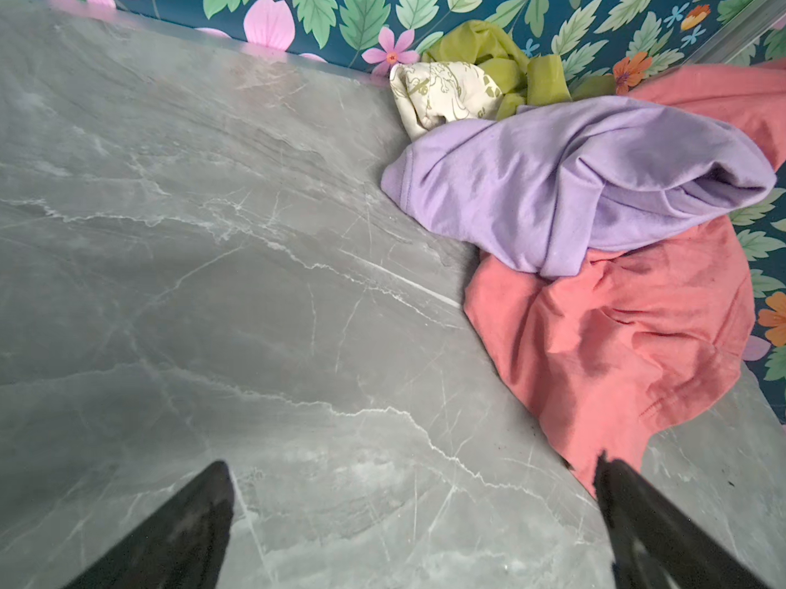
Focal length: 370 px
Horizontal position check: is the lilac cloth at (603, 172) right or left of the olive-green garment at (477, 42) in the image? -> Right.
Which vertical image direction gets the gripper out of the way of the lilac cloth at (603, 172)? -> Down.
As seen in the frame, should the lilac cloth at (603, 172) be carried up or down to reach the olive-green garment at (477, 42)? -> Up.
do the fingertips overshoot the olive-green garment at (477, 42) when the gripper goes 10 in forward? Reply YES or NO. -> NO.
